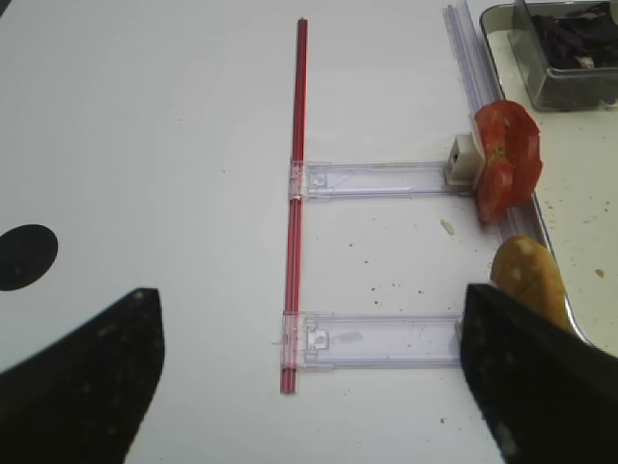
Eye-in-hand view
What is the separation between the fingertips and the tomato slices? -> 0.271 meters
